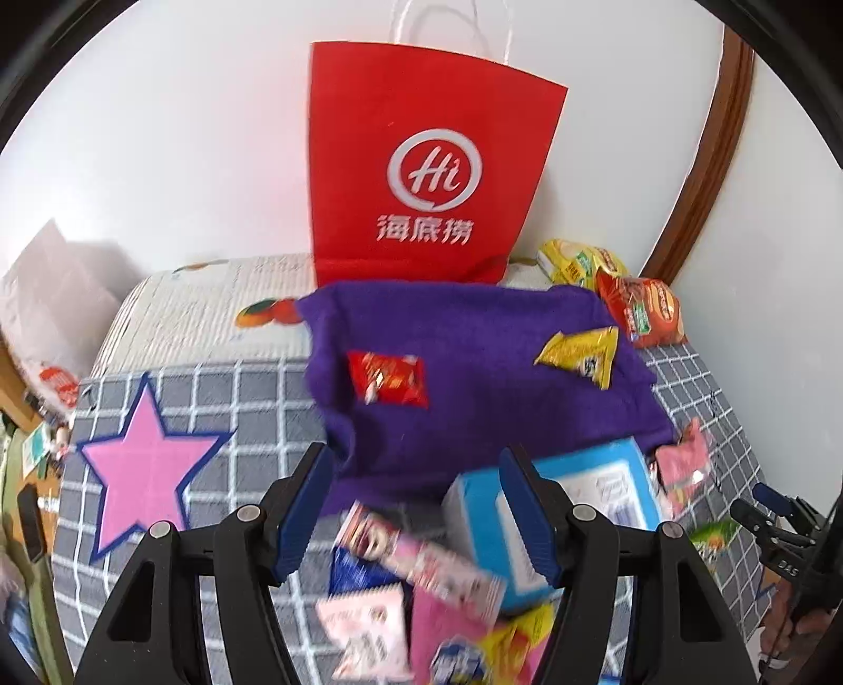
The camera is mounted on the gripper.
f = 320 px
1. To move the pink star away from the middle of the image, do I slide it right or left?
Options: left | right
left
2. Which direction, left or right from the camera's perspective, does the small red snack packet near (379, 377) travel if someone pushes it directly toward the pink star?
Options: left | right
left
